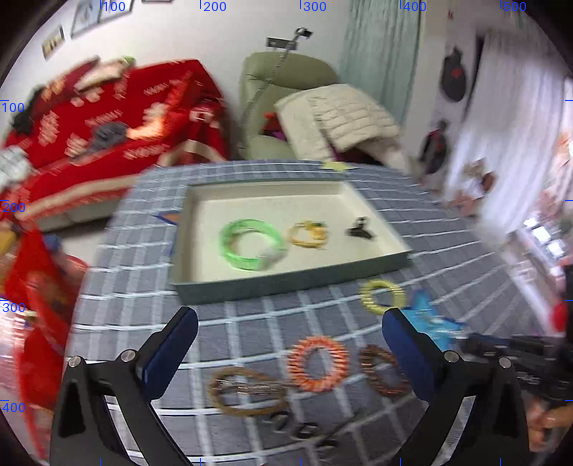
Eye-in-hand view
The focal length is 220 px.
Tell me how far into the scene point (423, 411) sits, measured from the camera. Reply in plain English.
About 15.1 cm.
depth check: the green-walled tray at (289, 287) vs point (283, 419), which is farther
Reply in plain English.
I'd go with the green-walled tray at (289, 287).
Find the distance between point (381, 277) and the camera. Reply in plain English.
About 32.0 cm from the camera.
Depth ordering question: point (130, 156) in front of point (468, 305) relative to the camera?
No
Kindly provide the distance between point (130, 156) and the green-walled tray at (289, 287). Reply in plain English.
Close to 94.6 cm.
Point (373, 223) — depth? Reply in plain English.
The camera is 38.5 cm from point (373, 223).
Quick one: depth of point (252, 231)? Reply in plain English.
Estimated at 36.8 cm.
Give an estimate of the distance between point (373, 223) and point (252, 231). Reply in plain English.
Best guess: 21.8 cm.
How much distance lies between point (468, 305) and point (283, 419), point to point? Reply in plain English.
Around 35.6 cm.
